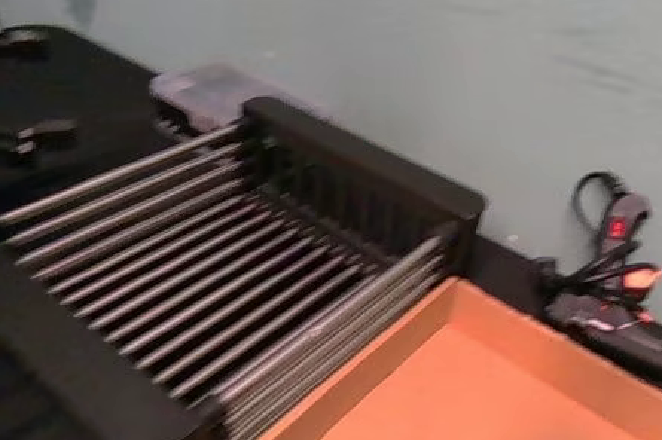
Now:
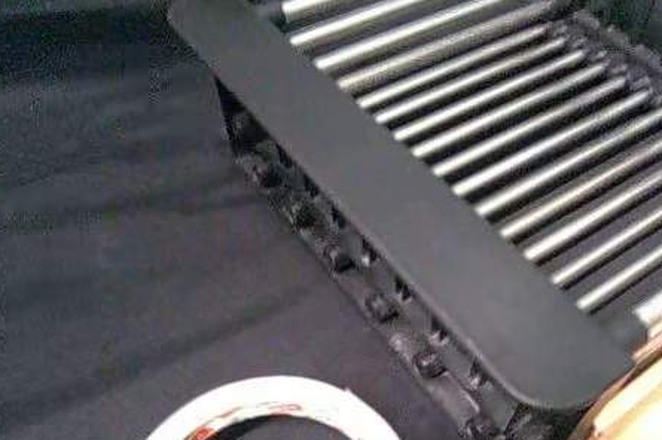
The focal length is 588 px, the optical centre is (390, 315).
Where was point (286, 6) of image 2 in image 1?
[1, 218]
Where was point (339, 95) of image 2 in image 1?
[30, 283]
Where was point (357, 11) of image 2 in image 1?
[71, 210]
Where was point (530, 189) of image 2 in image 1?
[217, 320]
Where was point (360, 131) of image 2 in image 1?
[46, 309]
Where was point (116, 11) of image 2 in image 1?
out of view
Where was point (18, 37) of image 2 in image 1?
out of view
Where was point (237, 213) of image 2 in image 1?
out of view
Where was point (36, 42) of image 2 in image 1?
out of view
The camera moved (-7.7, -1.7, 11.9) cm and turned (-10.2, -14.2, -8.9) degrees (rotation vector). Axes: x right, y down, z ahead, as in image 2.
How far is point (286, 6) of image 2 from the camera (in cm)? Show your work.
In image 1: (1, 218)
Lens distortion: small
With the camera's turn undone = (1, 218) rotated by (10.2, 14.2, 8.9) degrees = (195, 79)
Shift in x = 195 - 286 = -91 px
Pixels from centre = 195 - 390 = -195 px
Depth = (focal length * move right - pixels from centre * move ahead) / shift = (588 * (-7.7) - (-195) * 11.9) / (-91) = (-4527.6 - (-2320.5)) / (-91) = -2207.1 / (-91) = 24.3 cm
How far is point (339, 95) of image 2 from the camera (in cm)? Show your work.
In image 1: (30, 283)
Lens distortion: small
With the camera's turn undone = (30, 283) rotated by (10.2, 14.2, 8.9) degrees = (215, 144)
Shift in x = 215 - 339 = -124 px
Pixels from centre = 215 - 390 = -175 px
Depth = (focal length * move right - pixels from centre * move ahead) / shift = (588 * (-7.7) - (-175) * 11.9) / (-124) = (-4527.6 - (-2082.5)) / (-124) = -2445.1 / (-124) = 19.7 cm
